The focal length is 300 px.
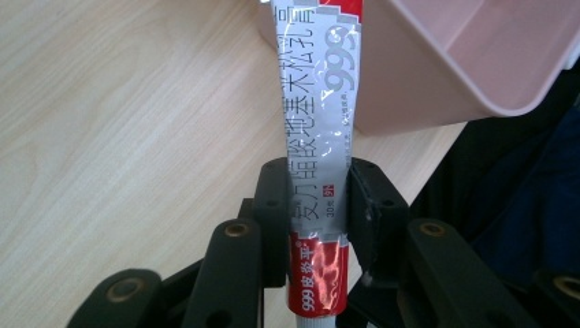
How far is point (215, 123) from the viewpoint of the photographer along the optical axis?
22.8 centimetres

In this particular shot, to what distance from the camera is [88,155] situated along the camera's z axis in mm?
204

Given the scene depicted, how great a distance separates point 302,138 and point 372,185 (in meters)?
0.025

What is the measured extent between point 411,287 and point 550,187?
36.7cm

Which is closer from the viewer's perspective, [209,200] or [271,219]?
[271,219]

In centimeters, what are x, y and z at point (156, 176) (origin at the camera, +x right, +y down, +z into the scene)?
(-9.8, 0.9, 21.6)

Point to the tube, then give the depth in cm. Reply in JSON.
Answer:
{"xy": [318, 157], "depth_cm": 9.3}

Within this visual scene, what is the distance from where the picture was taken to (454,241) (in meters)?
0.066

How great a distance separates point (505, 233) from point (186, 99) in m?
0.362

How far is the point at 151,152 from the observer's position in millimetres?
215

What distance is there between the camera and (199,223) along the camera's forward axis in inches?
8.81

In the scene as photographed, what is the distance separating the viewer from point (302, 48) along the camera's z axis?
3.39 inches

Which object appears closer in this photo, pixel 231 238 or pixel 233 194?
pixel 231 238

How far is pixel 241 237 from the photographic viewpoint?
6.7 centimetres

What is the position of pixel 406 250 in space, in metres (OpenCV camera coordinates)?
(0.028, 0.021, 0.071)

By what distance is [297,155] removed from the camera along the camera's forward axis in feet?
0.303

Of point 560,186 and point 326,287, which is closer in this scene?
point 326,287

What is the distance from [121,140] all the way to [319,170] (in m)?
0.175
